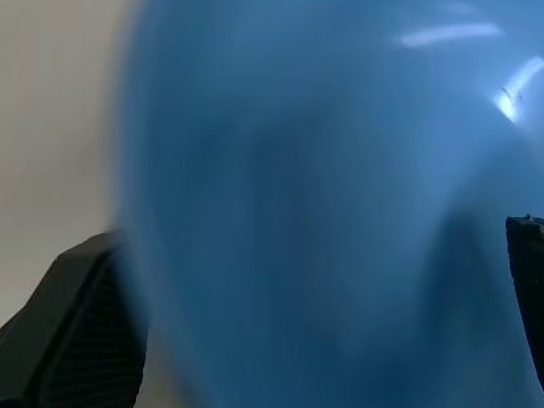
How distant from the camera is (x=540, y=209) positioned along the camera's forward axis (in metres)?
0.114

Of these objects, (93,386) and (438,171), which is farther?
(438,171)

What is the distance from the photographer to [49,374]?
63mm

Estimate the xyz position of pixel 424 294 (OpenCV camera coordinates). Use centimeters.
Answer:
(3.0, 1.8, 10.4)

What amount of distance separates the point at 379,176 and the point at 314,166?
0.56 inches

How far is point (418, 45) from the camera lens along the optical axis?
0.114m

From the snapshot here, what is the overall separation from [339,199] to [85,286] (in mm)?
53

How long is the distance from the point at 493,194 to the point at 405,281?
3.0cm

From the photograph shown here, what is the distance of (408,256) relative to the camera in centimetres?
10.6

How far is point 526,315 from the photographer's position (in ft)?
0.303

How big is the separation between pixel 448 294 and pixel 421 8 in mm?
62

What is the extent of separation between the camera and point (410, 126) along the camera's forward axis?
11.2 cm

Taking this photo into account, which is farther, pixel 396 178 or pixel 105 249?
pixel 396 178

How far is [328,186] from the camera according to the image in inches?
4.14

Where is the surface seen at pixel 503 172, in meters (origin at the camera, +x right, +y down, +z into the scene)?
(0.052, -0.007, 0.115)

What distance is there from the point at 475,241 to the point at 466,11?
52 mm

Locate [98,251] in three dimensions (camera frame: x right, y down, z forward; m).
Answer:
(-0.026, 0.007, 0.078)

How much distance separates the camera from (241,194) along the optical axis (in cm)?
9.9

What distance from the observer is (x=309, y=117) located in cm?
10.6

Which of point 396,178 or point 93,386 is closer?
point 93,386
